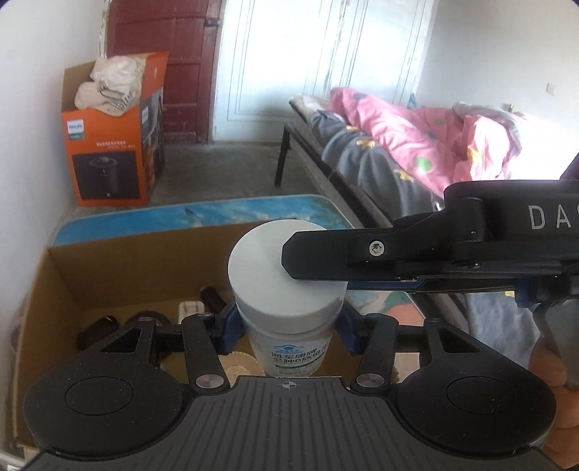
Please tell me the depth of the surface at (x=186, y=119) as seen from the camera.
1.67 m
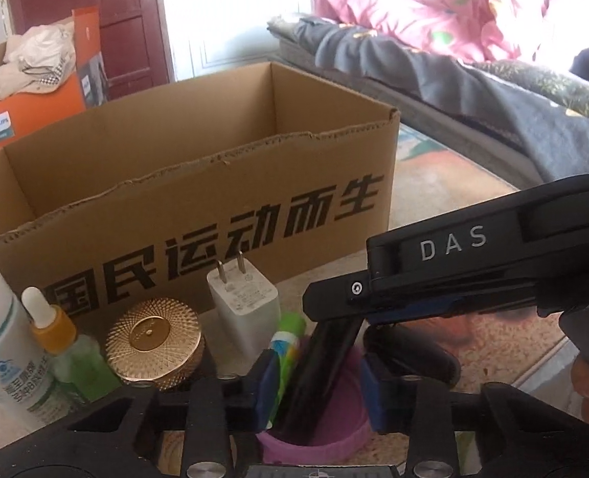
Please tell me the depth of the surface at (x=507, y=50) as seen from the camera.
0.61 m
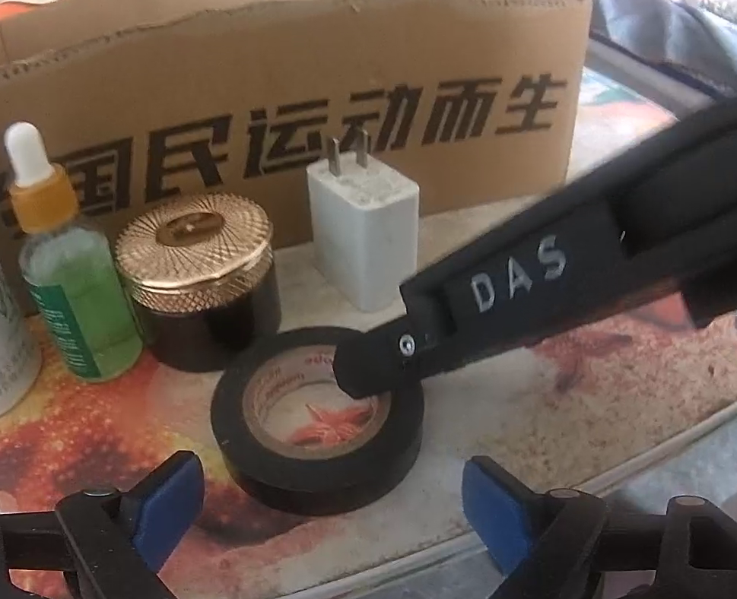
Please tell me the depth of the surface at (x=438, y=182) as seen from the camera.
0.26 m
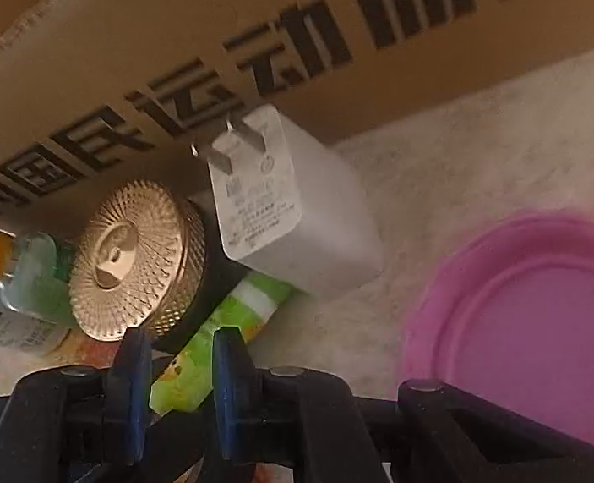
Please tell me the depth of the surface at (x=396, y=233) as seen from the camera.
0.20 m
